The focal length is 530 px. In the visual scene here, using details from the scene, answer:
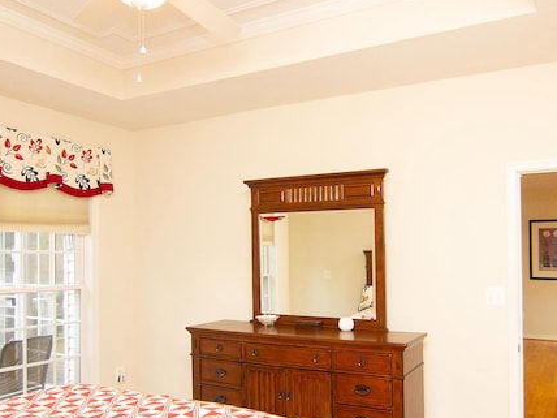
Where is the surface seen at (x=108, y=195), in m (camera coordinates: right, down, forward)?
(-1.44, -0.11, 4.63)

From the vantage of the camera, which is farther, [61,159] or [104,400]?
[61,159]

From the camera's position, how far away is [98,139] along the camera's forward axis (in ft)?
15.1

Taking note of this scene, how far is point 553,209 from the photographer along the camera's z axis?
8.05 metres

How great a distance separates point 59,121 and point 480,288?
3370 mm

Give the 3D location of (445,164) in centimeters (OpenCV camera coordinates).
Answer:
(109, -29, 338)

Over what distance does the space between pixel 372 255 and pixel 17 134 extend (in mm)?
2626

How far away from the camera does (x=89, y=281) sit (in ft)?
14.7

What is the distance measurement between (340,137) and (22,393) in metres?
2.97

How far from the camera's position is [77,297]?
445cm

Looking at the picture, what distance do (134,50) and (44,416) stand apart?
94.4 inches

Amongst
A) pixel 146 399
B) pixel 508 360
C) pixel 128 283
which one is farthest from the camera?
pixel 128 283

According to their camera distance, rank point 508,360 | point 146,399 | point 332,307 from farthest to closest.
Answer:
point 332,307
point 508,360
point 146,399

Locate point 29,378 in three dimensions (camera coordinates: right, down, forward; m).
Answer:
(-1.84, 1.26, 4.07)

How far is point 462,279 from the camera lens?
10.8ft

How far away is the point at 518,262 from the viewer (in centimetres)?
315

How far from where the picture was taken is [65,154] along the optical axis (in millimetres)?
4204

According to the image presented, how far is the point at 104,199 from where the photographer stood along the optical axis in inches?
181

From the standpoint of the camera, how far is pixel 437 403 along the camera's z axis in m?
3.34

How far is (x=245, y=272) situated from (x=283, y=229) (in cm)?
52

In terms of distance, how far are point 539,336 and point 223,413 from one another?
7.27 m
